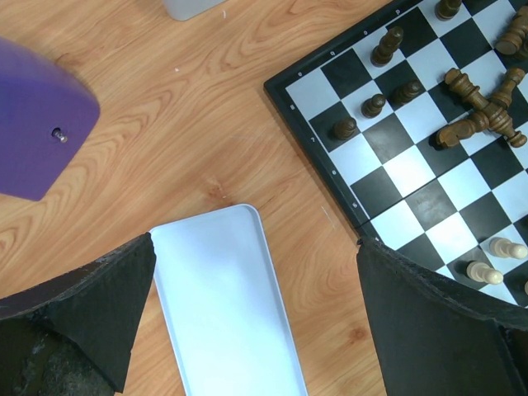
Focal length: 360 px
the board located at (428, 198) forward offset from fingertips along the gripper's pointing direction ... 0.104 m
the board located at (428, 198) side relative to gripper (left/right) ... right
